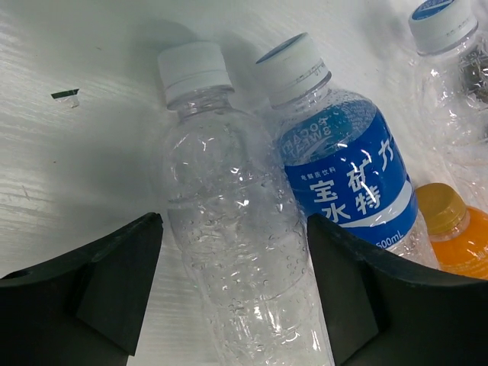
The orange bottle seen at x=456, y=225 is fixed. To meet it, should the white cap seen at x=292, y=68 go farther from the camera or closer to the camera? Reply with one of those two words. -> Farther
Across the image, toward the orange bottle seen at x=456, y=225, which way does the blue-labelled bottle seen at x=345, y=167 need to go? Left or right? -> Right
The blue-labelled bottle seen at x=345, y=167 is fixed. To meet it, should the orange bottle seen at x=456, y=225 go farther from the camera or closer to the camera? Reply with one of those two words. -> Closer
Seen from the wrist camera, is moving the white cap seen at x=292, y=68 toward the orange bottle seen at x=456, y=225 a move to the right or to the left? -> Right
